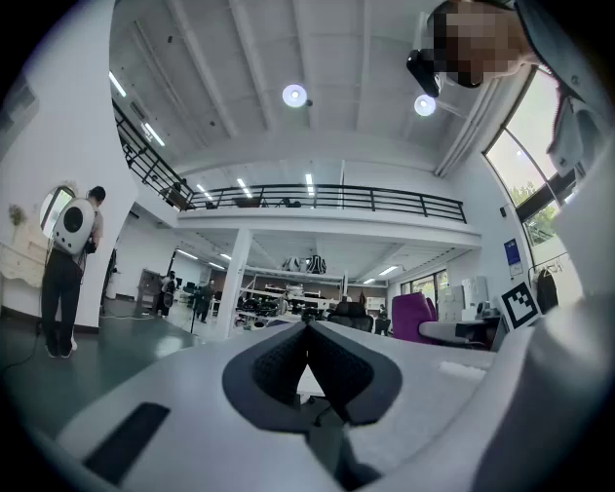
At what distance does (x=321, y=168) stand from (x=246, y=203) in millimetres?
3340

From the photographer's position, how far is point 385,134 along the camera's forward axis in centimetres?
372.9

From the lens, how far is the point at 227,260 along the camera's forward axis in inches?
210.80

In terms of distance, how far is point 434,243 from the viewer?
7.882 ft

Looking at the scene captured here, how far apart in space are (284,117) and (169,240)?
570.8 cm

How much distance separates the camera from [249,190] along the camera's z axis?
12.570ft

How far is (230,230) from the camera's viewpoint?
3.093 meters

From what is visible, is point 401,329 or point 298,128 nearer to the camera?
point 401,329

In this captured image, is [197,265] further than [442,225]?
Yes

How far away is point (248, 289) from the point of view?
8.439 ft

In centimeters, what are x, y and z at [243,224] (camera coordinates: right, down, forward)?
(-137.4, -46.1, 298.7)

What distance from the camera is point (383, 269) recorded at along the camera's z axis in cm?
441.7

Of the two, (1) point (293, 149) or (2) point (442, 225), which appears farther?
(1) point (293, 149)

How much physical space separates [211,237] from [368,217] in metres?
4.689

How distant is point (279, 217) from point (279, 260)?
300.6 cm

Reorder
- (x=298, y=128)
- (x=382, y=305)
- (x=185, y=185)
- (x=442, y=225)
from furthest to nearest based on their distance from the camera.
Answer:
1. (x=382, y=305)
2. (x=298, y=128)
3. (x=185, y=185)
4. (x=442, y=225)

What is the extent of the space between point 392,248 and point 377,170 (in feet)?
7.024

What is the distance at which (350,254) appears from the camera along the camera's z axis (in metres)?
4.284

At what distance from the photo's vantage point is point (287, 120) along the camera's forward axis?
410.2cm

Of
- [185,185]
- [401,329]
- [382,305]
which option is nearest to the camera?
[401,329]

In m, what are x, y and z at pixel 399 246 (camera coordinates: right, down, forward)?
(2.167, -0.002, 3.167)

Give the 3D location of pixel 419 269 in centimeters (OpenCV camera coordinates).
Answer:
(369.2, 76.7, 415.3)

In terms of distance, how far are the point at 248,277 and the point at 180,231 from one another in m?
3.169
